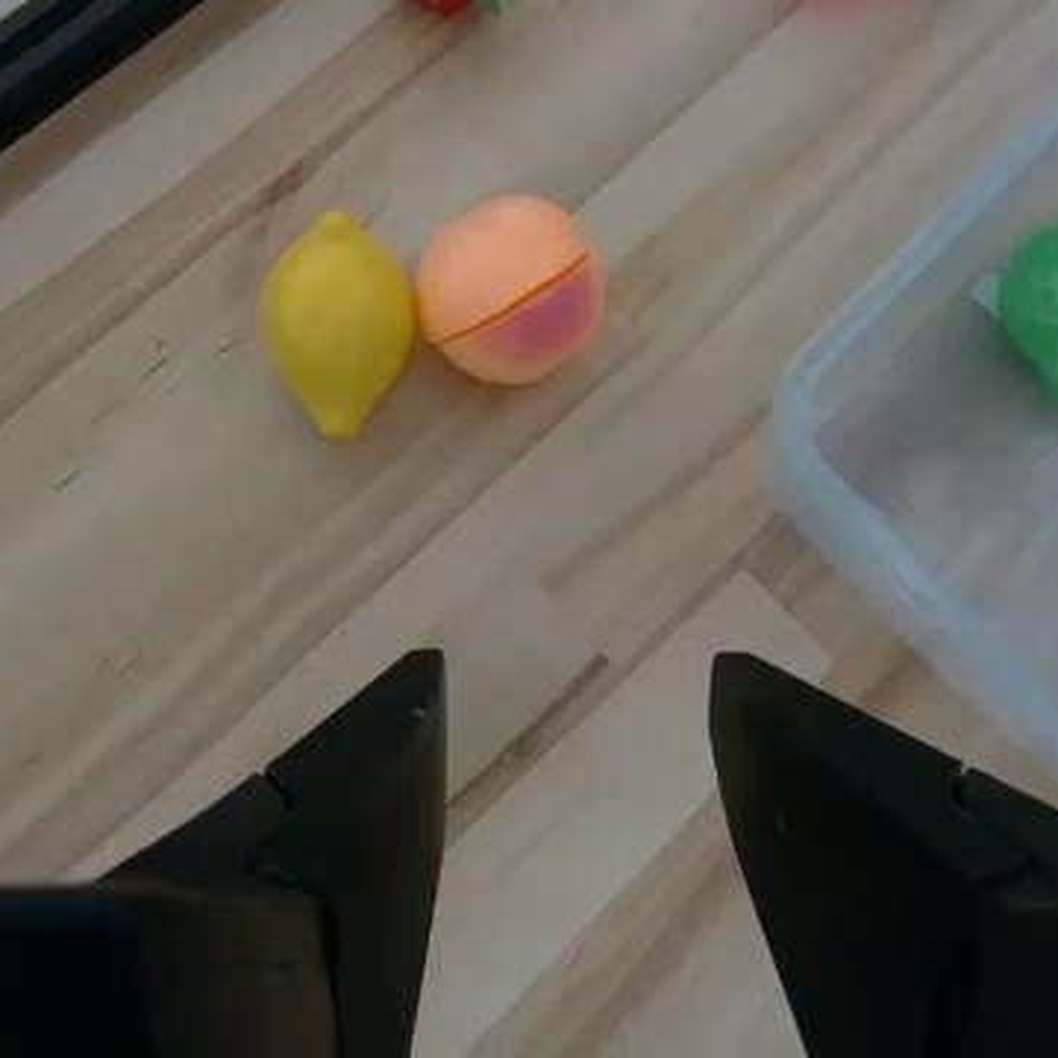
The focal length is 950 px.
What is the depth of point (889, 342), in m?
0.312
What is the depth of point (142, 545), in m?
0.279
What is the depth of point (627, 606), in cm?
29.0
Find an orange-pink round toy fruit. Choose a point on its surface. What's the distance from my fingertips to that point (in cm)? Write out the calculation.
Where the fingertips would meet: at (586, 703), depth ≈ 11.0 cm
Orange-pink round toy fruit: at (512, 286), depth ≈ 25.6 cm
Ahead = object depth - fingertip depth = 25.6 - 11.0 = 14.6 cm
Right of the fingertips ≈ -0.6 cm
Down from the fingertips ≈ -8.6 cm
Straight-line distance = sqrt(ahead^2 + right^2 + down^2) = sqrt(14.6^2 + (-0.6)^2 + (-8.6)^2) = 17.0 cm
